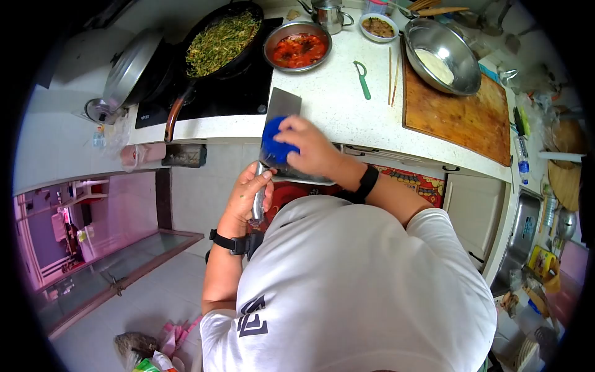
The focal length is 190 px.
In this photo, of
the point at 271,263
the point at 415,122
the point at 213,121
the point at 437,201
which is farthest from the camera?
the point at 437,201

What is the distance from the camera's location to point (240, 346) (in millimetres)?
162

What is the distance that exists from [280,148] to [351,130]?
0.28 metres

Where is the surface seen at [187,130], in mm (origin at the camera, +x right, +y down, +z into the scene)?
(-450, -268, 607)

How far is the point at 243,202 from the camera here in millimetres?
352

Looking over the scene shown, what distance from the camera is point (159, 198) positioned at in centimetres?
153.0

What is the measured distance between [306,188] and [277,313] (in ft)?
3.65

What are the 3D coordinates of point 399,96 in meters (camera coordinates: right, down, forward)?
(0.305, -0.328, 0.486)

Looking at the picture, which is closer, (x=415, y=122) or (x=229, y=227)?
(x=229, y=227)

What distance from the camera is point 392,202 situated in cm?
31.2

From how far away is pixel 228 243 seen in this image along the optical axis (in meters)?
0.35

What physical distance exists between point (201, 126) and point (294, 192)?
2.494 feet

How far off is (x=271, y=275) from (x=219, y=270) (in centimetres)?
17.1

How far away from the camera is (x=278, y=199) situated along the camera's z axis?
4.154ft

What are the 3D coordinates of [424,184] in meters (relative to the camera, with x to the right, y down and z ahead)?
(0.901, -0.114, 1.212)

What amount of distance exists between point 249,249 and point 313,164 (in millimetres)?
223

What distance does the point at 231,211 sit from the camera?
352mm

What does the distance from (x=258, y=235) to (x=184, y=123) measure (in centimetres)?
56.9

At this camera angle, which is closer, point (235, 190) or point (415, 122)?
point (235, 190)

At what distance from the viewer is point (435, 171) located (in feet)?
3.81

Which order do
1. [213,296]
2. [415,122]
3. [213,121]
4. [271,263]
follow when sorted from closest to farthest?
[271,263]
[213,296]
[415,122]
[213,121]

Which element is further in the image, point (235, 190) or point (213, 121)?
point (213, 121)

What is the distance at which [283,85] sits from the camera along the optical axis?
0.52 meters
